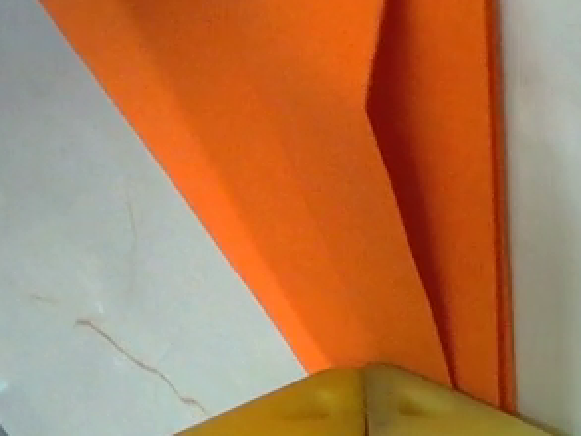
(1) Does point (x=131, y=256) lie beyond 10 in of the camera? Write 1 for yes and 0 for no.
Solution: 0
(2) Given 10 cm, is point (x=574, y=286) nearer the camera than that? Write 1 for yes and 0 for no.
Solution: 1
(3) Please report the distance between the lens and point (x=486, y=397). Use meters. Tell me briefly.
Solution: Looking through the camera, point (x=486, y=397) is about 0.083 m away.
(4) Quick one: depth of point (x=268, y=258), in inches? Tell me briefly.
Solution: The distance between the lens and point (x=268, y=258) is 4.1 in.
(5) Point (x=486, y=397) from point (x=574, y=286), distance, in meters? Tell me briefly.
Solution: The direct distance between point (x=486, y=397) and point (x=574, y=286) works out to 0.018 m.
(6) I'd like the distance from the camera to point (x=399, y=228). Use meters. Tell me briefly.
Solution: Point (x=399, y=228) has a depth from the camera of 0.082 m.
